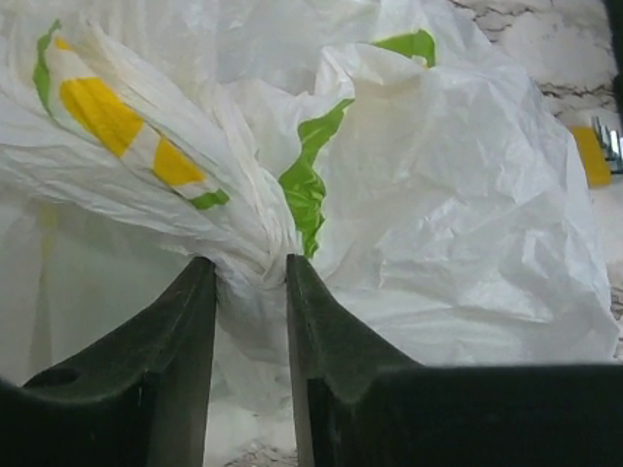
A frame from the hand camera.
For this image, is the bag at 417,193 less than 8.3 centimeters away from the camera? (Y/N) N
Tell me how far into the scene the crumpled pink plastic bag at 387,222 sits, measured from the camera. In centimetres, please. can't see any crumpled pink plastic bag
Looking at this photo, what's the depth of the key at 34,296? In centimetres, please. no key in view
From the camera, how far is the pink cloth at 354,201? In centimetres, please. no pink cloth in this image
